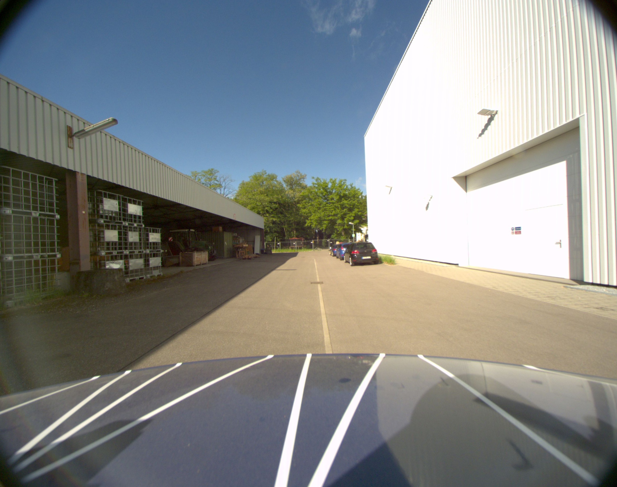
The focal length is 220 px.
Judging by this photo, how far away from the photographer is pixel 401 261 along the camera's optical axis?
612 inches

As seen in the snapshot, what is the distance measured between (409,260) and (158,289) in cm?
1452

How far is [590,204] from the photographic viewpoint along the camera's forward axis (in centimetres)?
536

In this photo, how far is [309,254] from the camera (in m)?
30.2

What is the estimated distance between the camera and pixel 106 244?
776 centimetres

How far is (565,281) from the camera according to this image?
21.4ft

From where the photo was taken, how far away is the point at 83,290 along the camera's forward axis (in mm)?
6500

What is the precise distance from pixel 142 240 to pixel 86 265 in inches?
102

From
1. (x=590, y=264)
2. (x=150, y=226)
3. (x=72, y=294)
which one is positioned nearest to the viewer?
(x=590, y=264)

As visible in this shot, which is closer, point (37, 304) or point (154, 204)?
point (37, 304)

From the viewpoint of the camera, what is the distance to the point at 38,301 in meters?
5.74

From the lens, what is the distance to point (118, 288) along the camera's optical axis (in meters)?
6.93

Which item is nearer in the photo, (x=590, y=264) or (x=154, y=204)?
(x=590, y=264)

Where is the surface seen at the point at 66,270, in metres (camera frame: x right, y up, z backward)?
(-7.68, -0.76, -6.83)

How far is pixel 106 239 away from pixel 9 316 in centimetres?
330

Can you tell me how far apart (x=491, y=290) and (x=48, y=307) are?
1232 cm

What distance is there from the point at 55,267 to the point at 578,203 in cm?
1650

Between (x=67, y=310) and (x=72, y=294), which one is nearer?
(x=67, y=310)

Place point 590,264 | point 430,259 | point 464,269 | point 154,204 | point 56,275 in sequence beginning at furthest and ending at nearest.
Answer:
1. point 154,204
2. point 430,259
3. point 464,269
4. point 56,275
5. point 590,264

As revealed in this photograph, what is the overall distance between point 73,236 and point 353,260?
11.9 meters

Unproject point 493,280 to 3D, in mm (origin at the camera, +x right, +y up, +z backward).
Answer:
(6548, -1221, -7715)

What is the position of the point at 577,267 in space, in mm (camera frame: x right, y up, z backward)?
(7684, -614, -6215)

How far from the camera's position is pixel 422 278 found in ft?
28.9
